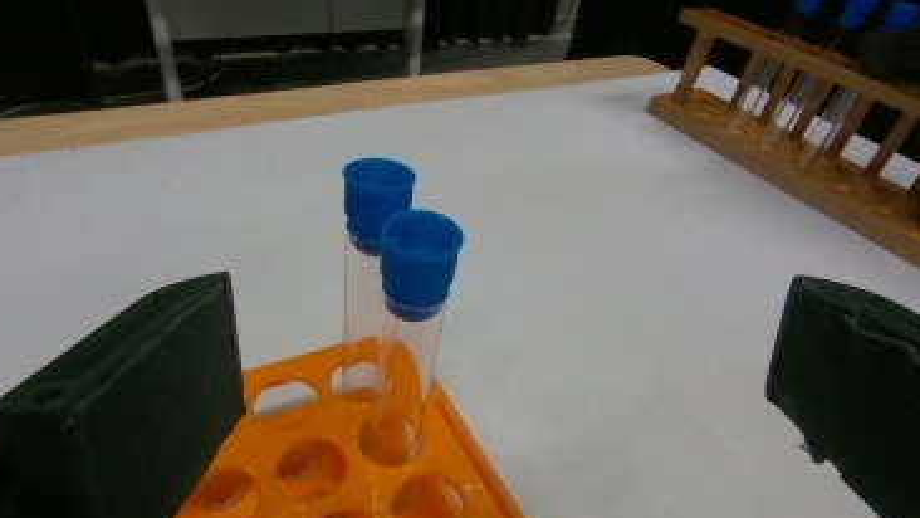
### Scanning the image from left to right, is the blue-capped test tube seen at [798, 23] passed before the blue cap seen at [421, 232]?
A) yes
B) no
B

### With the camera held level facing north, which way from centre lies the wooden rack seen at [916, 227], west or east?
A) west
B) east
B

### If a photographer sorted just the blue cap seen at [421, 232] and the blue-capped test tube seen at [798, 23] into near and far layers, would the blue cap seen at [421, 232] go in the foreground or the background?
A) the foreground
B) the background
A

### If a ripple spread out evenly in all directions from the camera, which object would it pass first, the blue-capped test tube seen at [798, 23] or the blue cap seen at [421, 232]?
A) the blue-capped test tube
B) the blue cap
B

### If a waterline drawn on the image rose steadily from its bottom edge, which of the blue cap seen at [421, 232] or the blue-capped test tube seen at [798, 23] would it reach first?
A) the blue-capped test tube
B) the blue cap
B

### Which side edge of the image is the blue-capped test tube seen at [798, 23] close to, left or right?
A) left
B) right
B

